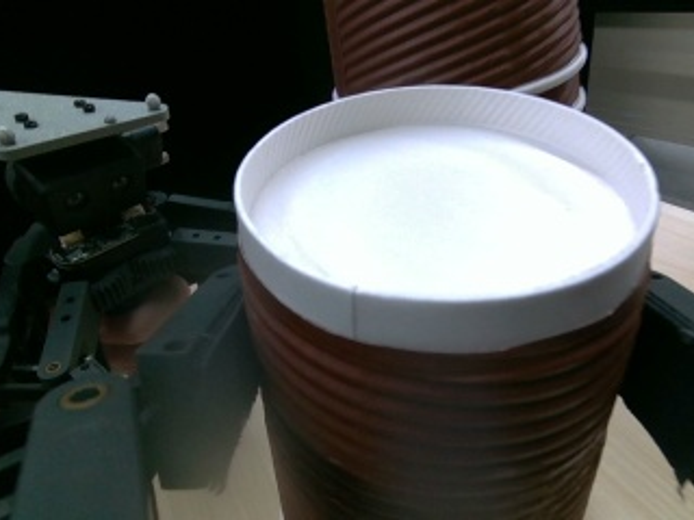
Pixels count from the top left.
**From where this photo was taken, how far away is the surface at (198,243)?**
22.1 centimetres

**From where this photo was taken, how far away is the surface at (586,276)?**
5.6 centimetres

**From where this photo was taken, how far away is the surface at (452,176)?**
8.3 centimetres

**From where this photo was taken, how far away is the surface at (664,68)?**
133.5 centimetres

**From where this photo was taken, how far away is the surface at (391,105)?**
9.6 centimetres

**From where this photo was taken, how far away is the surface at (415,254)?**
6.9 centimetres

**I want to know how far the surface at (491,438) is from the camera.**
6.3 centimetres

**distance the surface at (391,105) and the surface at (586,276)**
5.7 centimetres

